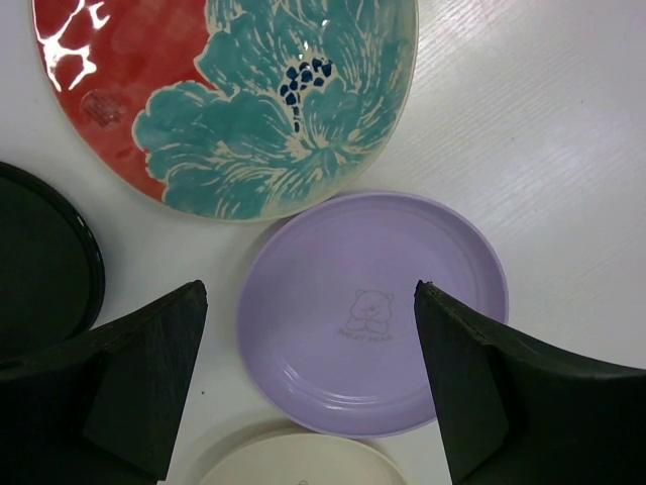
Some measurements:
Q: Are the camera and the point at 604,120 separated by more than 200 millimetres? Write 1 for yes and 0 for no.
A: 1
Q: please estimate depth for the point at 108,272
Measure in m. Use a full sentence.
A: Seen from the camera, the point at 108,272 lies at a depth of 0.286 metres.
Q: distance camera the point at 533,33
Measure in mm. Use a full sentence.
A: The point at 533,33 has a depth from the camera of 255 millimetres.
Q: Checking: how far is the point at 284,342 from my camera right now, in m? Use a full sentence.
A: In camera coordinates, the point at 284,342 has a depth of 0.312 metres.
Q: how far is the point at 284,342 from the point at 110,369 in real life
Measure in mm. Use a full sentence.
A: The 3D distance between the point at 110,369 and the point at 284,342 comes to 234 millimetres.
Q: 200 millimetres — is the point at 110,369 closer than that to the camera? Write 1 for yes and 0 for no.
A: 1
